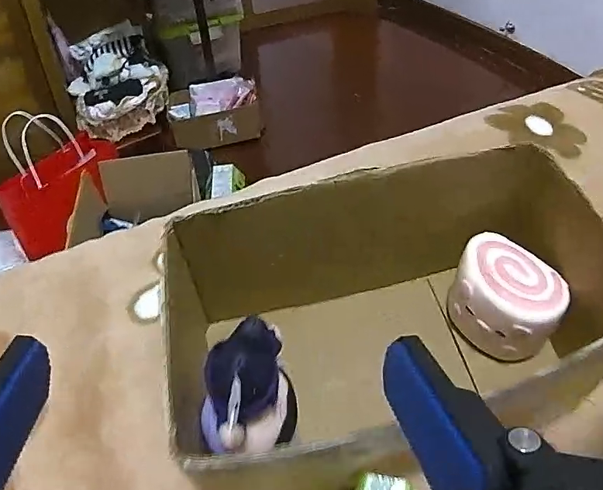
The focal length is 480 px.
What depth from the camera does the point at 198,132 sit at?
1179mm

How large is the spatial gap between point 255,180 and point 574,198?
972 millimetres

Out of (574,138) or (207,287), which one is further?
(574,138)

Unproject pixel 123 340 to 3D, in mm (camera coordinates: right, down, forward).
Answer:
(-129, 72, 331)

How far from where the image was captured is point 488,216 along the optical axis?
318mm

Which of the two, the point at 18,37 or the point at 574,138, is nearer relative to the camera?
the point at 574,138

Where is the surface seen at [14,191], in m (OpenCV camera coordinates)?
(-0.488, -0.087, 0.711)

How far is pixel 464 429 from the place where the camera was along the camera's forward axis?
8.0cm

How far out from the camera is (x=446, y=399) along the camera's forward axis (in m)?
0.09

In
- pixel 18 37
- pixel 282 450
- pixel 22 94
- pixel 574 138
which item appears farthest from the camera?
pixel 22 94

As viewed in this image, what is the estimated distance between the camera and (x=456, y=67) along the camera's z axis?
1.66 m

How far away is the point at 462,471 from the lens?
75mm

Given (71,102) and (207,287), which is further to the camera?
(71,102)

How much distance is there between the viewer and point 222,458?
0.17 m

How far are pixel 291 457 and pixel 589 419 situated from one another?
0.22 m

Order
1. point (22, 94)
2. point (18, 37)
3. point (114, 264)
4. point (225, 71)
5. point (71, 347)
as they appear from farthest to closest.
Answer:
point (225, 71) → point (22, 94) → point (18, 37) → point (114, 264) → point (71, 347)

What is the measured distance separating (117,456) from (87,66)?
1125mm

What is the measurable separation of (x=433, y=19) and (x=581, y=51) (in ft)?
2.44

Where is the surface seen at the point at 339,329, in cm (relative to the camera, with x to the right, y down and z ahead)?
(2.7, 5.8, 32.7)

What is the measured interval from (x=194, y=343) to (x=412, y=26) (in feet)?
6.68

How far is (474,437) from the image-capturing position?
3.08 inches

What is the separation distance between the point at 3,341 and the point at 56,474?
129 mm

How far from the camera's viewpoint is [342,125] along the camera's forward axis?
1381 millimetres
